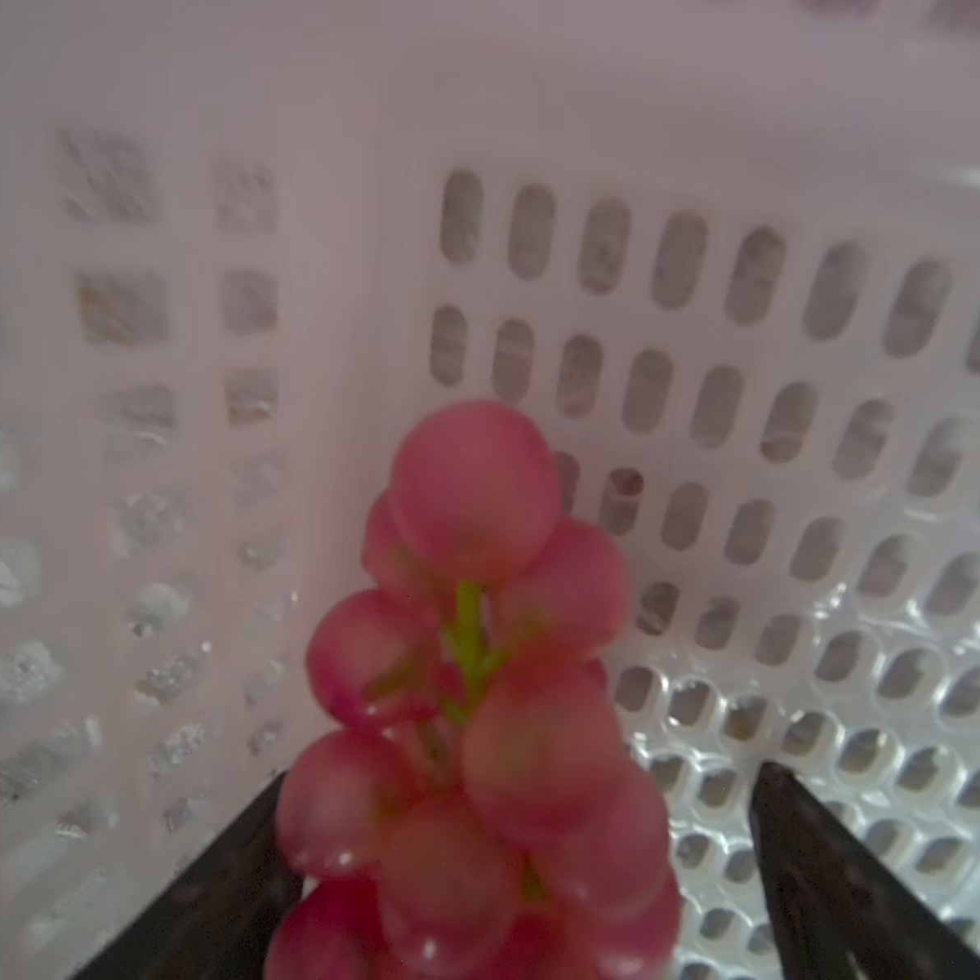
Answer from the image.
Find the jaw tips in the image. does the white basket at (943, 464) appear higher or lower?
Higher
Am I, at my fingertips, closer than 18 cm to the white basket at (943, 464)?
Yes
